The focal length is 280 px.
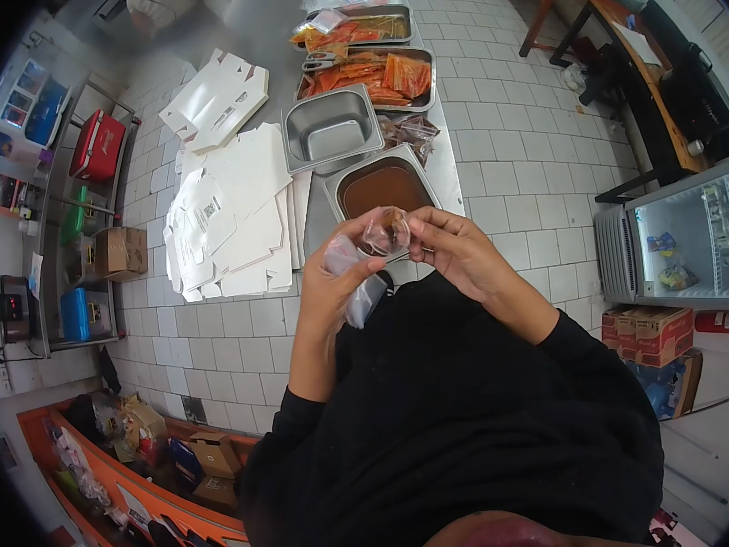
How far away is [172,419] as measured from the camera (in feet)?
4.646

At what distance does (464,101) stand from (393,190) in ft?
4.386

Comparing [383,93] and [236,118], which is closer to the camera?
[383,93]

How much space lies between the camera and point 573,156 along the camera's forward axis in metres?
1.285

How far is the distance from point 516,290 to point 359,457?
22.5 centimetres

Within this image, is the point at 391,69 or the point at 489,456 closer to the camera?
the point at 489,456

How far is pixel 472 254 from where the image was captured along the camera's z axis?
260 millimetres

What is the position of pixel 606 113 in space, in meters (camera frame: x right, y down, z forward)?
(1.777, -1.202, 1.229)

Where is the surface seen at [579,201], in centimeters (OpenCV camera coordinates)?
(128.2, -43.2, 127.4)

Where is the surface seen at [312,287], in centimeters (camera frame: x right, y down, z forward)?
(-5.5, 1.5, 29.0)

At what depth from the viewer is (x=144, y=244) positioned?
1.513m

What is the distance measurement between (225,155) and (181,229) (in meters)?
0.206

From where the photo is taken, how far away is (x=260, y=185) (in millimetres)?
537

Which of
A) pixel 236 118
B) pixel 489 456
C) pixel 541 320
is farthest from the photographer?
pixel 236 118

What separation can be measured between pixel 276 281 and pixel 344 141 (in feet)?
1.028

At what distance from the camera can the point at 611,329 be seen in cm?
109.4

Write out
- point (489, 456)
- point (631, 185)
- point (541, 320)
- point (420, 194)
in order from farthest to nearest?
point (631, 185) > point (420, 194) > point (541, 320) > point (489, 456)

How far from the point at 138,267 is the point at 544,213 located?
2.586 metres

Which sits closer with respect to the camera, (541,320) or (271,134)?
(541,320)

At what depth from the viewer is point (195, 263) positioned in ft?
1.822

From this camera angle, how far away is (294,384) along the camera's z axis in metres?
0.329

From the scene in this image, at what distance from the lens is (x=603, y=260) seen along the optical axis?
116.0 centimetres

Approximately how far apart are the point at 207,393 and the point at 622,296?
251.5 cm
